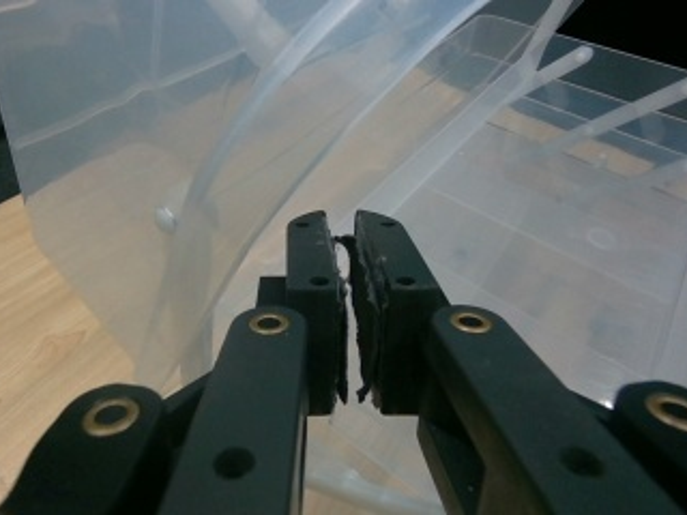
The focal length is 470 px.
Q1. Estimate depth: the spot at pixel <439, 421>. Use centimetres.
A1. roughly 7.7 cm

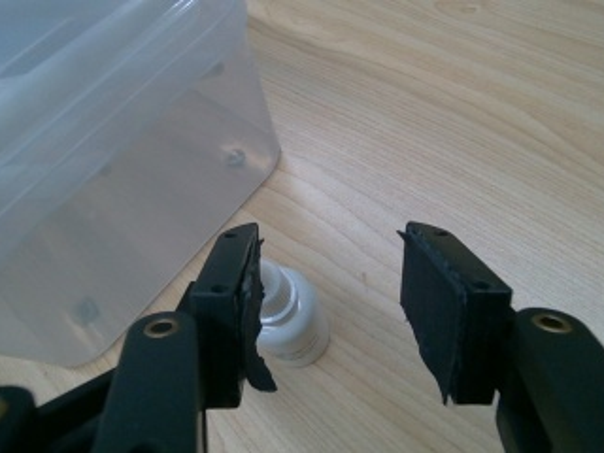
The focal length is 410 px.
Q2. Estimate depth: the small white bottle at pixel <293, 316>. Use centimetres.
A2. roughly 14.5 cm

